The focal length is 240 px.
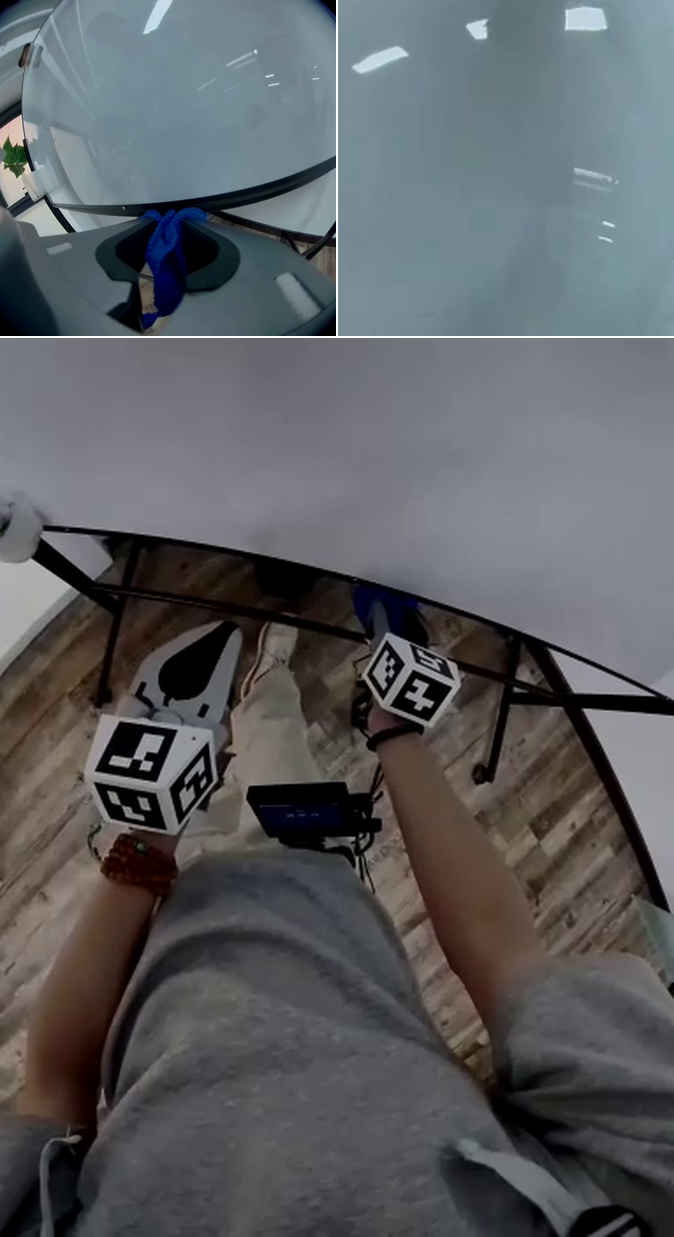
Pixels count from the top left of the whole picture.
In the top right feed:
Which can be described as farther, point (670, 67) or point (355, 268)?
point (670, 67)

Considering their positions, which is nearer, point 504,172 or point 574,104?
point 504,172

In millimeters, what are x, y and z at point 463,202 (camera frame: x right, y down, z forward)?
(-36, 28, 202)

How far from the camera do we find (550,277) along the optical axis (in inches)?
8.86

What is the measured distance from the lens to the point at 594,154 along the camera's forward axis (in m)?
0.269

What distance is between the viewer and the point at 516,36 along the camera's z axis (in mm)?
252

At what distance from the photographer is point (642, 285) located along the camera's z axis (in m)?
0.288

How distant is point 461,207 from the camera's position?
201 mm

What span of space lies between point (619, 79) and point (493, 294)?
29.5cm

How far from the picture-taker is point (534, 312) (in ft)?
0.694

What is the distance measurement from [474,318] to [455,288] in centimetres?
3.6

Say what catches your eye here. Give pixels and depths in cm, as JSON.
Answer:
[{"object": "whiteboard", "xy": [431, 137], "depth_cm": 20.1}]

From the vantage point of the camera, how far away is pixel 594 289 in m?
0.248

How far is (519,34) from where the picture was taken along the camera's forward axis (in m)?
0.254

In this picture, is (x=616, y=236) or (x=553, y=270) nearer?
(x=553, y=270)

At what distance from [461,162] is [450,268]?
91 millimetres

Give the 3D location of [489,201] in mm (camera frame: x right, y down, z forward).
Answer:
(-15, 28, 212)

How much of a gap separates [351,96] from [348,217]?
97mm
